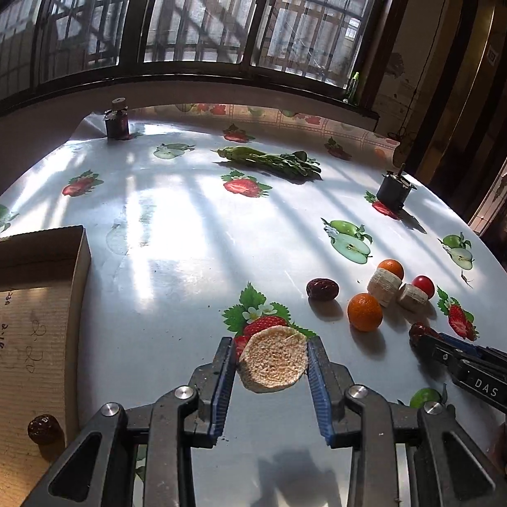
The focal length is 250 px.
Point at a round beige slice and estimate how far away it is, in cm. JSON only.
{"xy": [273, 359], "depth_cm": 10.8}
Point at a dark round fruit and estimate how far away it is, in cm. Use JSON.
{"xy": [318, 288], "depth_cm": 22.9}
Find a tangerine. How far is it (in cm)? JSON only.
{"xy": [364, 311], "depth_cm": 21.3}
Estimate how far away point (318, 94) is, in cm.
105.8
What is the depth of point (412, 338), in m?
0.23
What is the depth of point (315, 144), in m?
0.60
